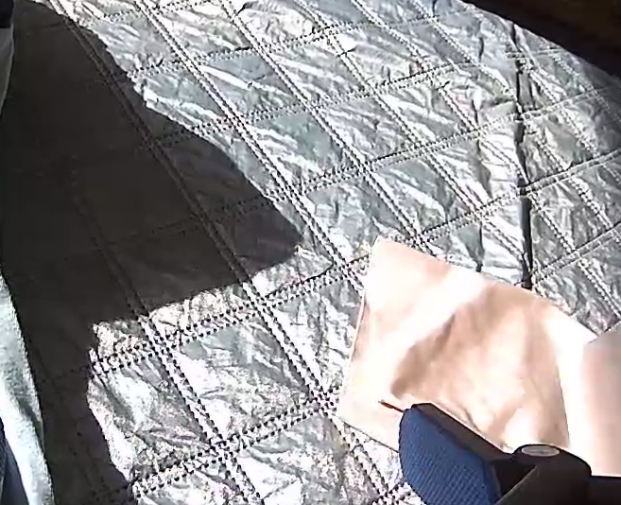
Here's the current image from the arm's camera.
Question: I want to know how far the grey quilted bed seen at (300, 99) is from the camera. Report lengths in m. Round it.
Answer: Its depth is about 0.40m.

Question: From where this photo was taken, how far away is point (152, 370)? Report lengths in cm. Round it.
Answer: Depth: 27cm.

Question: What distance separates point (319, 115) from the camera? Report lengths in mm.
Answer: Roughly 398mm from the viewpoint.

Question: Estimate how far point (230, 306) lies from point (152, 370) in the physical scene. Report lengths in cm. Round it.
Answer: Around 5cm, point to point.

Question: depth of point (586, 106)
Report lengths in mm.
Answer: Maybe 501mm.

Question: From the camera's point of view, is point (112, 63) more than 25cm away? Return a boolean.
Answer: True

